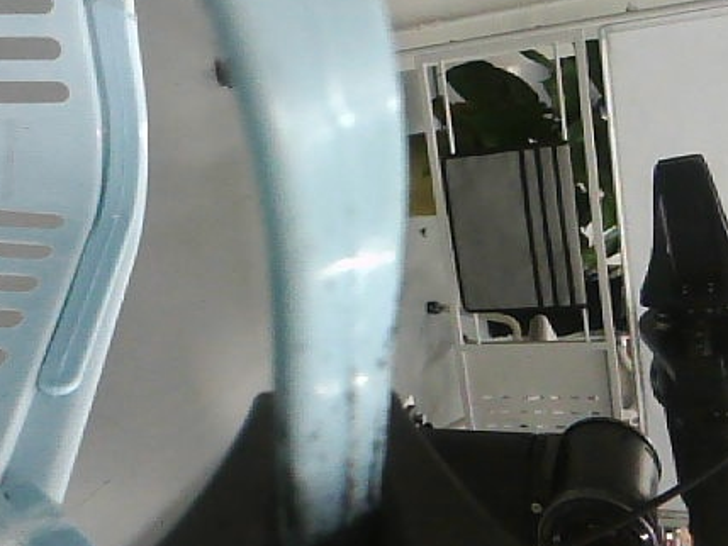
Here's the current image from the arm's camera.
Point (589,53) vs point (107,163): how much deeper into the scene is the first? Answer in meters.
Roughly 1.76 m farther from the camera.
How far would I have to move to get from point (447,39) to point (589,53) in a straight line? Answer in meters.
My estimate is 0.42 m.
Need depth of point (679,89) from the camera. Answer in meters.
Its depth is about 1.85 m.
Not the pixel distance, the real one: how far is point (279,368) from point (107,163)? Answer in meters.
Around 0.23 m.
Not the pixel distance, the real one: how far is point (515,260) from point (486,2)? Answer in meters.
Best guess: 0.73 m.
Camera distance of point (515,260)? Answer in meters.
Somewhere near 2.08 m.
